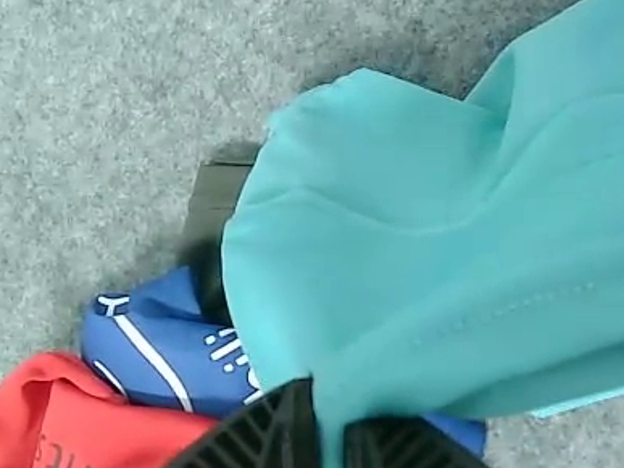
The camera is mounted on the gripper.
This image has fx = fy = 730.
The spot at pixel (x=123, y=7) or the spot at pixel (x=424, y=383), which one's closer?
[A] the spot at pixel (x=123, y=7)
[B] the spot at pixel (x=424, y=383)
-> [B]
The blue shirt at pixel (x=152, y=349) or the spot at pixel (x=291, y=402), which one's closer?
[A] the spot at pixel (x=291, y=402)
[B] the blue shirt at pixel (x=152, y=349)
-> [A]
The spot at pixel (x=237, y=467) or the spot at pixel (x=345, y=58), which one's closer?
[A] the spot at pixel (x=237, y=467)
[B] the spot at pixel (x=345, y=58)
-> [A]
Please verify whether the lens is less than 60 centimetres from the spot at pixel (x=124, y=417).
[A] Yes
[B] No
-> [A]
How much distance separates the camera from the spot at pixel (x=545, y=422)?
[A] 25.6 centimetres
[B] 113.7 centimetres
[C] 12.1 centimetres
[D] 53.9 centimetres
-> [A]
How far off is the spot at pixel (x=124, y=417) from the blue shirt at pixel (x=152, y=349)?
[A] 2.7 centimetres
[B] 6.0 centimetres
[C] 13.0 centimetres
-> [A]
